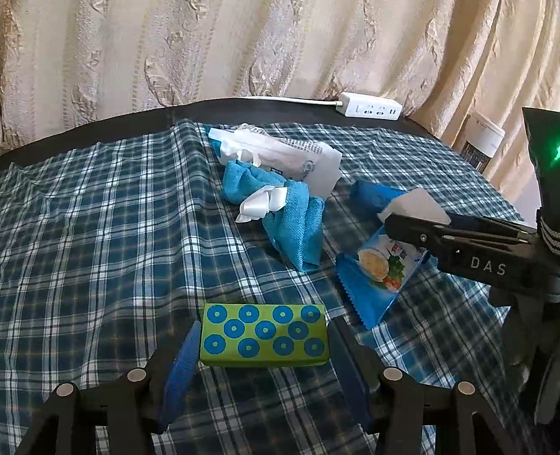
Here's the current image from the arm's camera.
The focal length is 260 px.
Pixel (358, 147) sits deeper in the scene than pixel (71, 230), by 19.7 centimeters.
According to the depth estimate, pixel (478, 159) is 60.7 centimeters from the camera.
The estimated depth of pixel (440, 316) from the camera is 17.9 centimeters.
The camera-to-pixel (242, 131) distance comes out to 24.5 centimeters.
